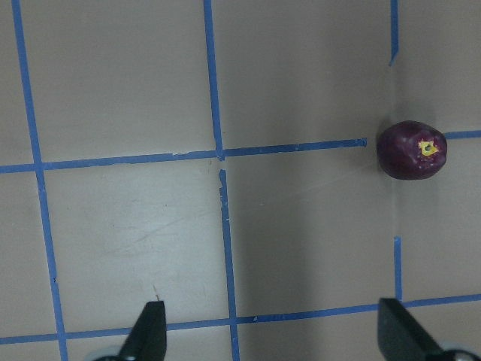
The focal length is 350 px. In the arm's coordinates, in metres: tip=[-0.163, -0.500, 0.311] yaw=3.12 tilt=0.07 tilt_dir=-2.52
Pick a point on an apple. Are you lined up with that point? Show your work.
Apple: at (412, 150)
Where the gripper would land: (240, 207)
Offset right in the picture: about 0.195 m
Offset up in the picture: about 0.072 m
Picture right, in the arm's axes = (cos(yaw), sin(yaw)) = (cos(3.12), sin(3.12)) = (-1.000, 0.022)
Picture up, in the arm's axes = (-sin(yaw), cos(yaw)) = (-0.022, -1.000)
Move = offset right * picture right + offset up * picture up = 0.195 * (-1.000, 0.022) + 0.072 * (-0.022, -1.000) = (-0.197, -0.068) m
New position = tip + move = (-0.163, -0.500) + (-0.197, -0.068) = (-0.360, -0.568) m
Length of the move = sqrt((-0.197)^2 + (-0.068)^2) = 0.208 m
Lined up (within 0.02 m)? 0.208 >= 0.02, so no
